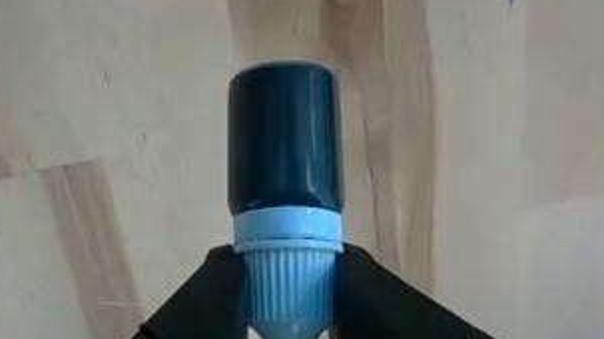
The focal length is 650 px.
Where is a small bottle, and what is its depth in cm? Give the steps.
Position in the image: (284, 94)
Edge pixels: (234, 220), (339, 220)
Apparent span = 339 − 234 = 105 px
Physical span ≈ 1.6 cm
Distance = focal length × physical span ÷ apparent span = 650 × 1.6 ÷ 105 = 9.9 cm
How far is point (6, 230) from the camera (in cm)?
19.7
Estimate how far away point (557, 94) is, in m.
0.205
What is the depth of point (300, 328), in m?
0.096
